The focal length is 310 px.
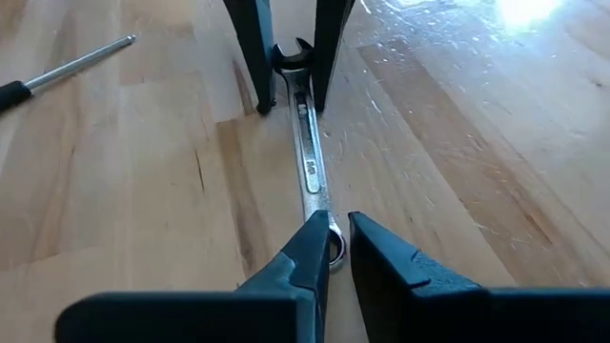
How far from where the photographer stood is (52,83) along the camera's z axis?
130 mm

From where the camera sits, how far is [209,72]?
0.448 feet

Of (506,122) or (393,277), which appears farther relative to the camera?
(506,122)

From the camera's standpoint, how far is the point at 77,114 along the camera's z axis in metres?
0.122

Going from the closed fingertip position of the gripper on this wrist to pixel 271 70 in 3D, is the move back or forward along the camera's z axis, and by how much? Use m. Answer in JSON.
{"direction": "forward", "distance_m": 0.021}

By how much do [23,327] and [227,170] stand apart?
0.068 meters

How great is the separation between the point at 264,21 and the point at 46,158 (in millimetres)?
99

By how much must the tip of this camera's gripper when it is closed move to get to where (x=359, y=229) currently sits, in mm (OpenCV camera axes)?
(4, -2, -19)

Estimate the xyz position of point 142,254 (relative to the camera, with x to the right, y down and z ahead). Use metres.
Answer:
(-0.051, 0.025, 0.093)

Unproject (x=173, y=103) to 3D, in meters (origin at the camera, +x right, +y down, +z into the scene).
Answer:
(-0.056, -0.028, 0.127)

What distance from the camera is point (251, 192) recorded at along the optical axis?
0.344 ft

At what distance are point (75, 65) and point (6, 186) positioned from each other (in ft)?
0.195

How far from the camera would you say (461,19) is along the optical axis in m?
0.179

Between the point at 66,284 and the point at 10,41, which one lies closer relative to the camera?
the point at 66,284

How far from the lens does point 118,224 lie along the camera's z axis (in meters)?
0.098

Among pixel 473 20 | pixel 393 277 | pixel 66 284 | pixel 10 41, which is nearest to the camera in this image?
pixel 393 277

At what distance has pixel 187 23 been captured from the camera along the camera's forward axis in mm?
154

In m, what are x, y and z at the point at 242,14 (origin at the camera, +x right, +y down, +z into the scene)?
(-0.029, -0.066, 0.129)

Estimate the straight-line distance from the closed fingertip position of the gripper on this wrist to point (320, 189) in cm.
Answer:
1.6

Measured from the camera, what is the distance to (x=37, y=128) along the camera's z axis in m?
0.118

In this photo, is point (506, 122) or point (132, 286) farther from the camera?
point (506, 122)

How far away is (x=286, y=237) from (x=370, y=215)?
2.9 centimetres

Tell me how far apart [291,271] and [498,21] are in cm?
19.4

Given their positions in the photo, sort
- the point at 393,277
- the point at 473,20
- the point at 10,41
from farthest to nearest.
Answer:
the point at 473,20 → the point at 10,41 → the point at 393,277

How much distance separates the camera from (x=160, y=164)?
0.111m

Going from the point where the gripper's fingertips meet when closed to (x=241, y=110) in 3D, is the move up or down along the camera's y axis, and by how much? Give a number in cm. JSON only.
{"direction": "up", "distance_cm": 4.4}
